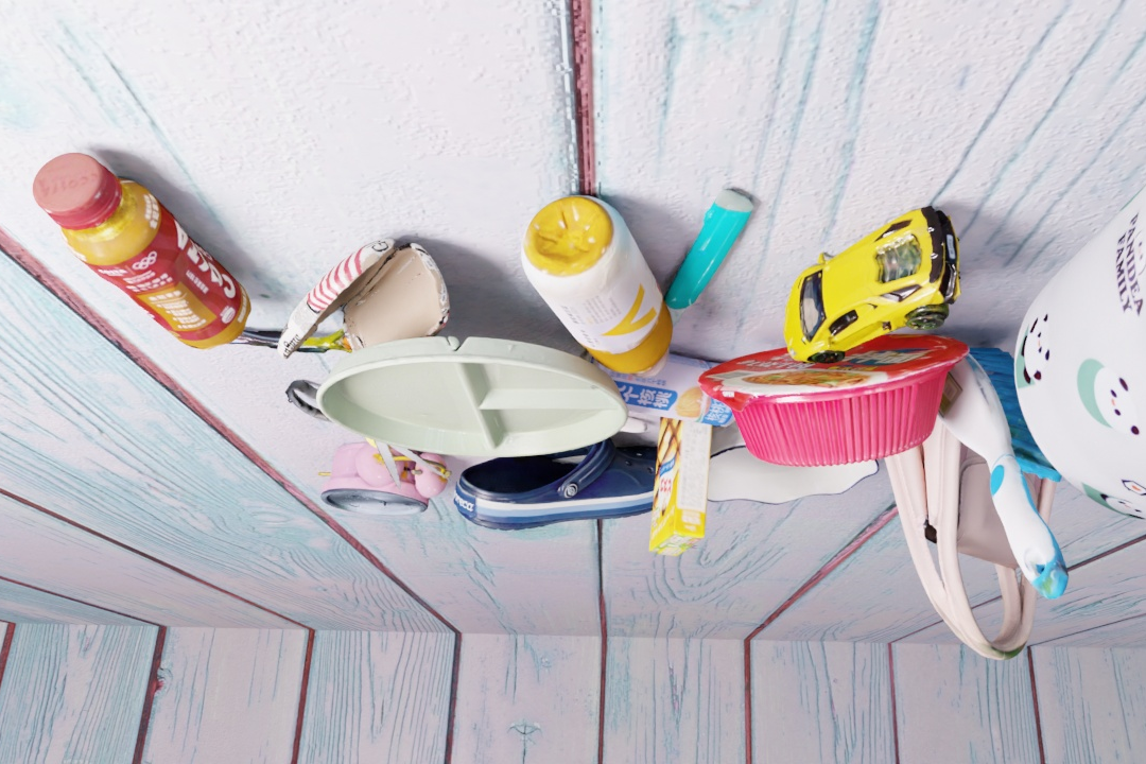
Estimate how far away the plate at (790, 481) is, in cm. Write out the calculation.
Opposite edges: (710, 461), (878, 467)
Real size across the line of sight ≈ 17.4 cm
Apparent size = √((878 - 710)² + (467 - 461)²) = 168 px
Focal length ≈ 970 px
Depth = focal length · real size / apparent size = 970 · 17.4 / 168 = 100.5 cm
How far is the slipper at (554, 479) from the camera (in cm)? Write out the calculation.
Opposite edges: (454, 497), (655, 473)
Real size across the line of sight ≈ 20.6 cm
Apparent size = √((655 - 454)² + (497 - 473)²) = 202 px
Depth = focal length · real size / apparent size = 970 · 20.6 / 202 = 98.9 cm
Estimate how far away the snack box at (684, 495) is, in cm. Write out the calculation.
Opposite edges: (686, 421), (675, 555)
Real size across the line of sight ≈ 12.6 cm
Apparent size = √((686 - 675)² + (555 - 421)²) = 134 px
Depth = focal length · real size / apparent size = 970 · 12.6 / 134 = 91.2 cm
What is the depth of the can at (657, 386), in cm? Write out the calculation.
Opposite edges: (598, 365), (732, 419)
Real size across the line of sight ≈ 12.1 cm
Apparent size = √((732 - 598)² + (419 - 365)²) = 144 px
Depth = focal length · real size / apparent size = 970 · 12.1 / 144 = 81.5 cm
